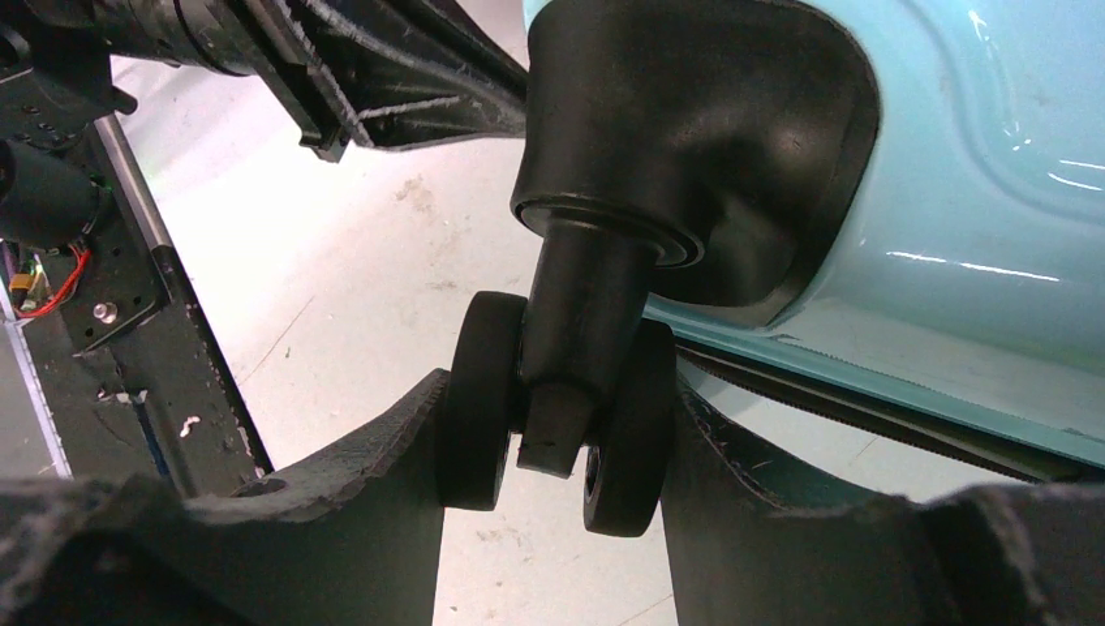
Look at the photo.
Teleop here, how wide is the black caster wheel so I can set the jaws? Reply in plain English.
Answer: Somewhere near 0.6 inches.
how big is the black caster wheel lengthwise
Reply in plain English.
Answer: It comes to about 1.9 inches.
